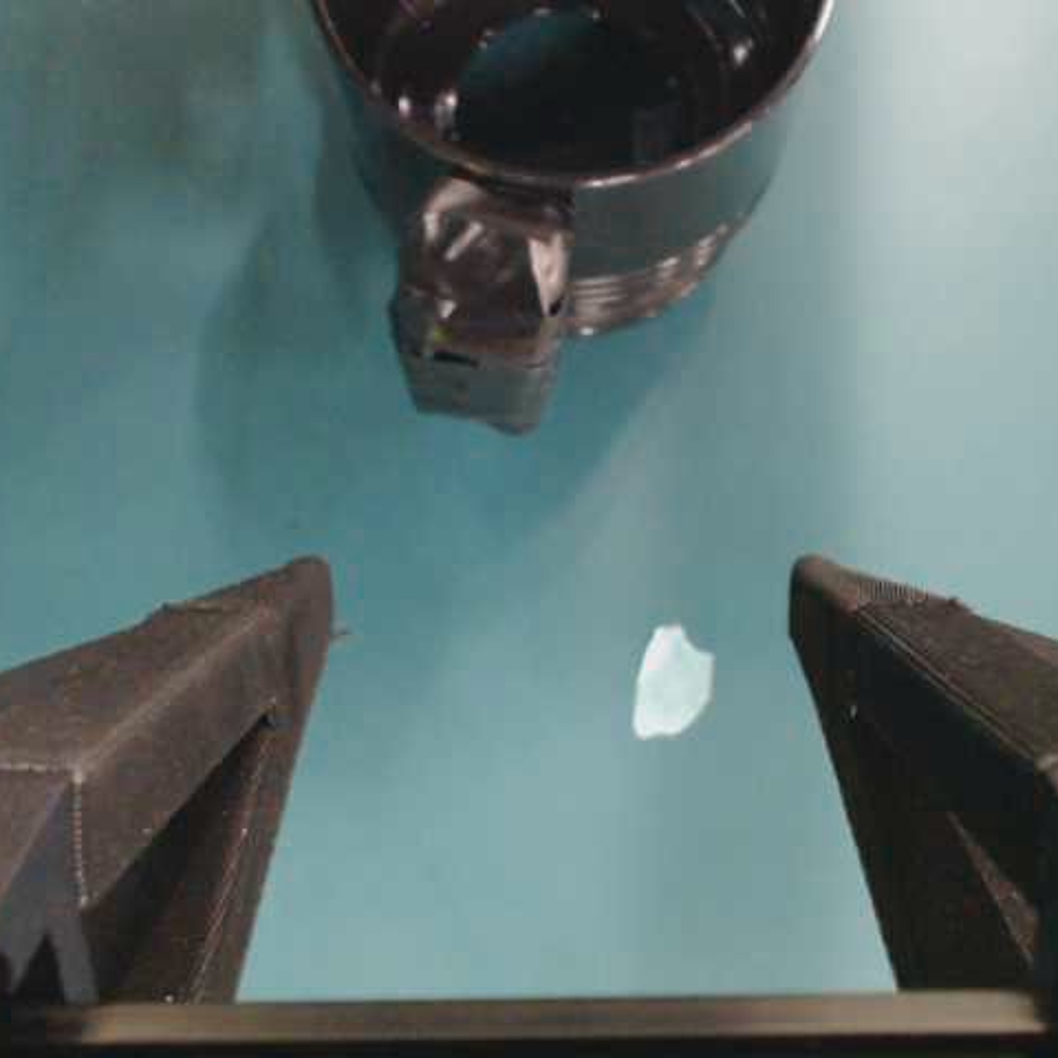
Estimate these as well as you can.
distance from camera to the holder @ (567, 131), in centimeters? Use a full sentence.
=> Seen from the camera, the holder @ (567, 131) lies at a depth of 24.9 cm.
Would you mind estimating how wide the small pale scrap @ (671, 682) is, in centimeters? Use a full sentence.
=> The span of the small pale scrap @ (671, 682) from edge to edge is 1.3 cm.
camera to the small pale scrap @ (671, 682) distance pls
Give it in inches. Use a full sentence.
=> In camera coordinates, the small pale scrap @ (671, 682) has a depth of 9.2 in.
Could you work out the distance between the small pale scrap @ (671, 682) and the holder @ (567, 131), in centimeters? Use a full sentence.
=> A straight line from the small pale scrap @ (671, 682) to the holder @ (567, 131) would be 9.9 cm long.
